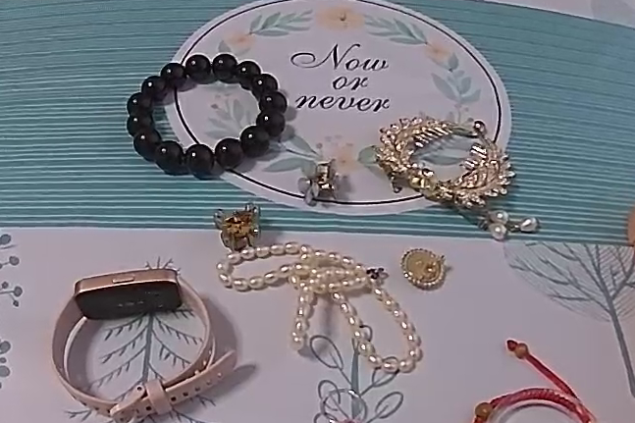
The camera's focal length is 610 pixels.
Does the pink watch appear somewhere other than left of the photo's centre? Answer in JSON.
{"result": "no"}
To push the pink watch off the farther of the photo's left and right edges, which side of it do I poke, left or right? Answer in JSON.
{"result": "left"}
